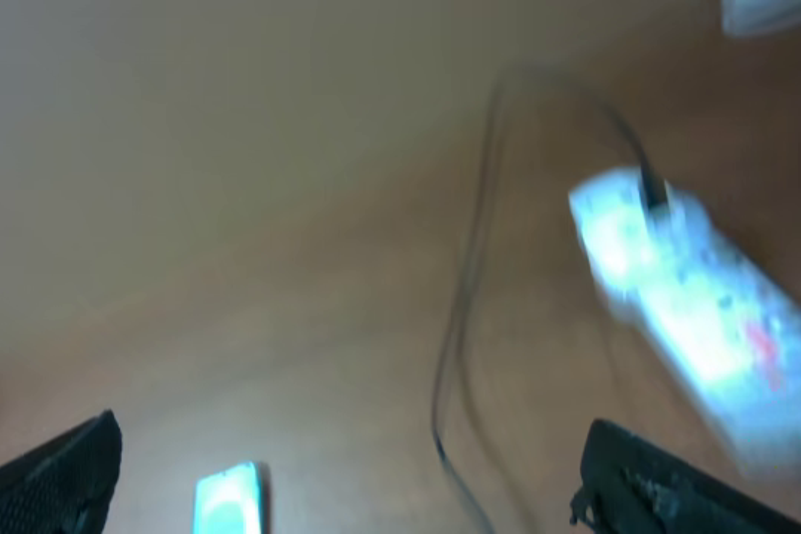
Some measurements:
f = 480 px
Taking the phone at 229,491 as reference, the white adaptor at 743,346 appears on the right side in the photo.
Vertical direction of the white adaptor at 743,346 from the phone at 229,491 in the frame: up
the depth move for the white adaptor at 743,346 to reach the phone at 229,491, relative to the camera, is farther
